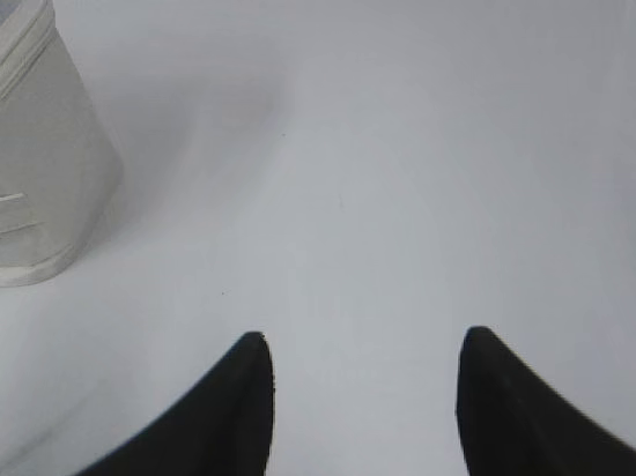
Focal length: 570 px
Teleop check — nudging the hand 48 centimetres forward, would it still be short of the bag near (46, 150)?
no
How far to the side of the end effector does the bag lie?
18.6 centimetres to the left
